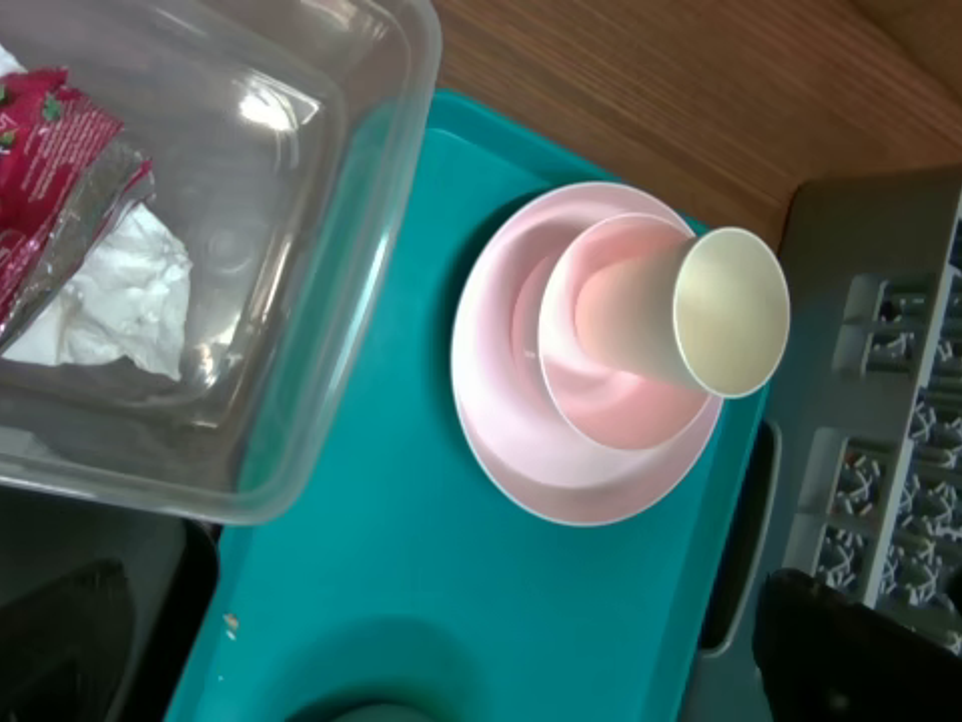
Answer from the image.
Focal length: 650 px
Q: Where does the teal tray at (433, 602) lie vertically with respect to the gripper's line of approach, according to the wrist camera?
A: 7.7 inches down.
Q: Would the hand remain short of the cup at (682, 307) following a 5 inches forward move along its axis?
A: Yes.
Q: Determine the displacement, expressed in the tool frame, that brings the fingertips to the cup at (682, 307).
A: 4.1 inches right; 1.3 inches down; 7.8 inches forward.
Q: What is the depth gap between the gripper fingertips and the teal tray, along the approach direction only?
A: Around 7.3 inches.
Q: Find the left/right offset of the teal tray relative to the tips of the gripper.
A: 0.3 inches left.
